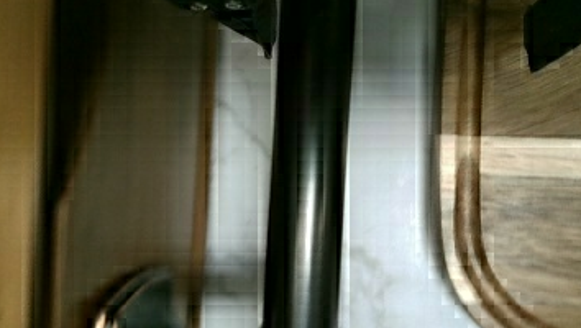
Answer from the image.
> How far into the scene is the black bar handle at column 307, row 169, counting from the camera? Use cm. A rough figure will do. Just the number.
14
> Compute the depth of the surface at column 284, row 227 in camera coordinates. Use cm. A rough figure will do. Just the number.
14
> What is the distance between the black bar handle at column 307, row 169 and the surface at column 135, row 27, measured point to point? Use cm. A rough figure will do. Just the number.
6
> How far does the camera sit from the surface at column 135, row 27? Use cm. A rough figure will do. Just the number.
14
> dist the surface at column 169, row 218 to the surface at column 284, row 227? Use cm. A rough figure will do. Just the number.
5
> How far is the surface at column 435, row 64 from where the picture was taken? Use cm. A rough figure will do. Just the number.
20
